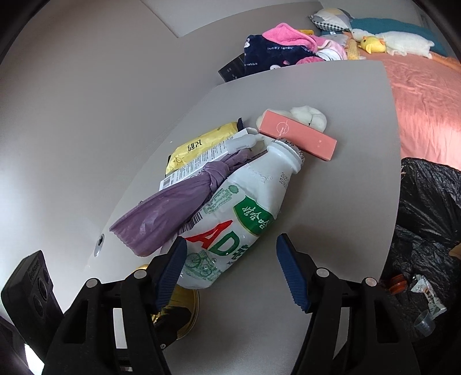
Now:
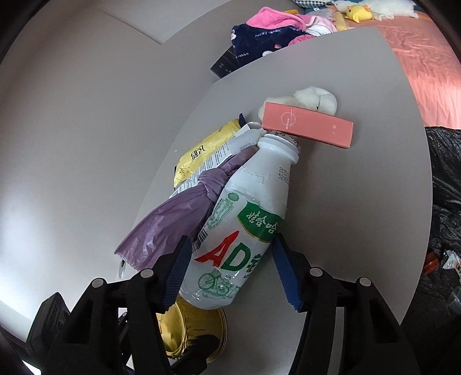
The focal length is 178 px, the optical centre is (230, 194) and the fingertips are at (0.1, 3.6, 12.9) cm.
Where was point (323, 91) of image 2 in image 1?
[316, 111]
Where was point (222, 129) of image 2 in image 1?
[220, 129]
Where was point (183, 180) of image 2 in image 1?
[176, 168]
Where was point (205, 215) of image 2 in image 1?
[203, 201]
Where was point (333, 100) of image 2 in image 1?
[323, 120]
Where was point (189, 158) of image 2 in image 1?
[185, 149]
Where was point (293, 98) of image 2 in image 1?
[289, 113]
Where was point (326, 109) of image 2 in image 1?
[316, 126]
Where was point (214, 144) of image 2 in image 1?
[210, 141]
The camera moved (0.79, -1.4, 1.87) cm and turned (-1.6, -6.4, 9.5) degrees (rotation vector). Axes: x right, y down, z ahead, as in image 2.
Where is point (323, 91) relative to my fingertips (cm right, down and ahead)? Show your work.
Match in image 1: (316, 111)
Lens distortion: too large to triangulate
Depth ~ 12.9 cm
Right of the camera ~ 8.7 cm
Down from the camera ~ -9.6 cm
Offset = (right, down, depth) - fingertips = (8.7, -9.6, 12.9) - (0.1, 3.6, 12.9) = (8.6, -13.2, 0.0) cm
Between the fingers? no
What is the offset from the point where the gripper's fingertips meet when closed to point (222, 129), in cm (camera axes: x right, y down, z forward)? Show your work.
Match in image 1: (220, 129)
Lens distortion: small
With the camera's turn undone = (220, 129) rotated by (1.6, 6.4, -9.5) degrees = (229, 124)
Shift in x = 229 - 222 = 7 px, too small to triangulate
Depth ~ 21.6 cm
Right of the camera ~ -1.1 cm
Down from the camera ~ -8.2 cm
Offset = (right, down, depth) - fingertips = (-1.1, -8.2, 21.6) - (0.1, 3.6, 12.9) = (-1.2, -11.8, 8.7) cm
Between the fingers? no
